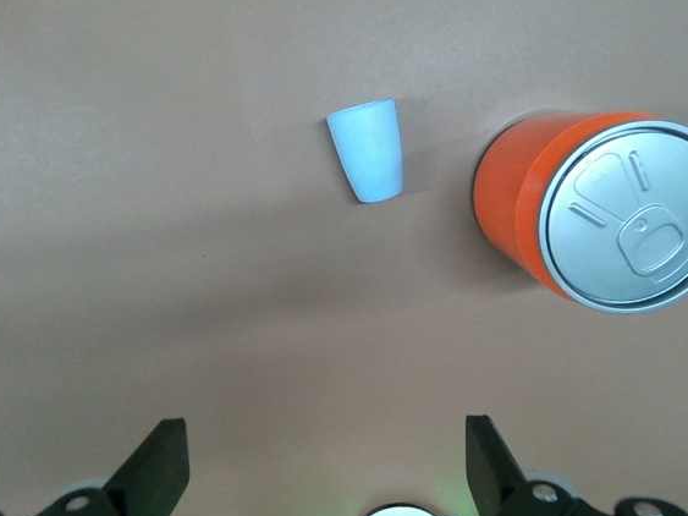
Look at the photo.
To bring the tool in line with the grey lid at pixel (605, 210), nudge it right.
The camera sees the grey lid at pixel (605, 210) at a depth of 39 cm.
In the wrist camera image, pointing straight at the grey lid at pixel (605, 210) requires the gripper to move up.
